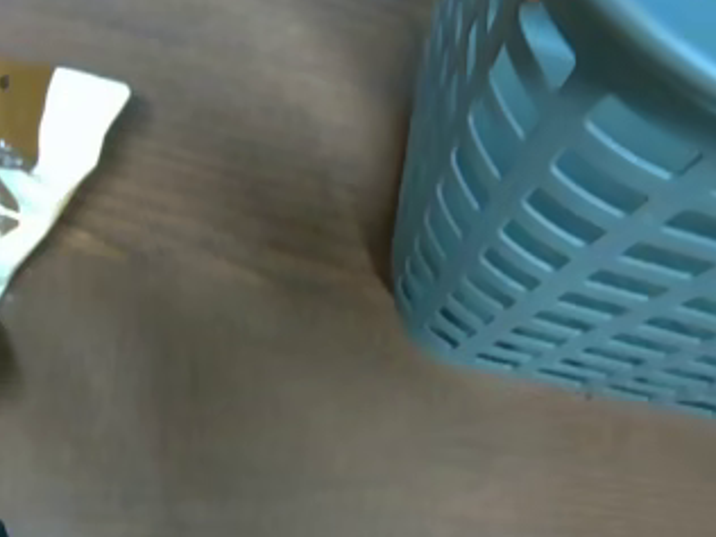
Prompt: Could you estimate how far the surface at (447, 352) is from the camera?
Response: 36.5cm

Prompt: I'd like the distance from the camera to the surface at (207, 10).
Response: 45.2cm

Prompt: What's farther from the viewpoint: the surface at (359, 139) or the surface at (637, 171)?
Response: The surface at (359, 139)

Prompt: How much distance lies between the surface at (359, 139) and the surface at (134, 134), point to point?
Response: 12.7cm

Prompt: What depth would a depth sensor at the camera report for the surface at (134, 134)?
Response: 40.6cm

